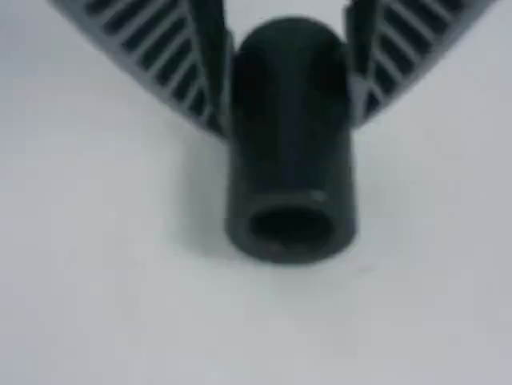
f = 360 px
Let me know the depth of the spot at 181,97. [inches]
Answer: approx. 3.6 inches
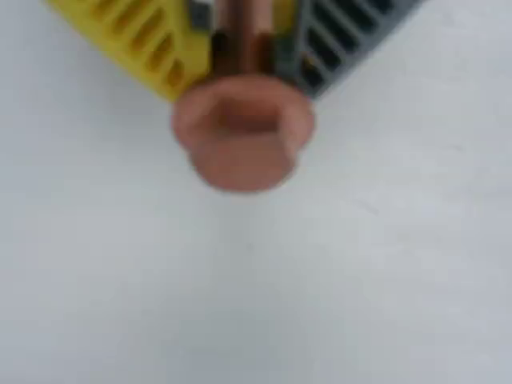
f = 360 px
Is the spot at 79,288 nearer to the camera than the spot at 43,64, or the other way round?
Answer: the spot at 79,288
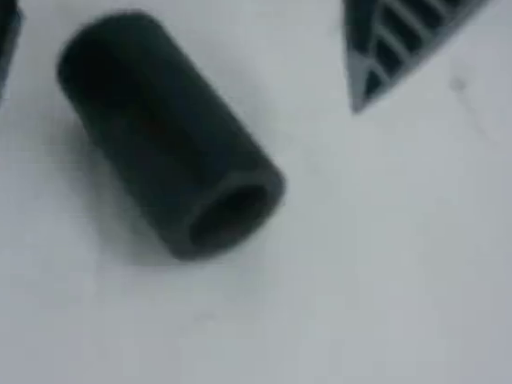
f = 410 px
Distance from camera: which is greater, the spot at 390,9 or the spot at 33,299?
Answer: the spot at 33,299
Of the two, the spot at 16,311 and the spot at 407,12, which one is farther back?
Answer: the spot at 16,311
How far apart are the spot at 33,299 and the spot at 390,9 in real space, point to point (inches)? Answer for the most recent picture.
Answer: approx. 7.9 inches
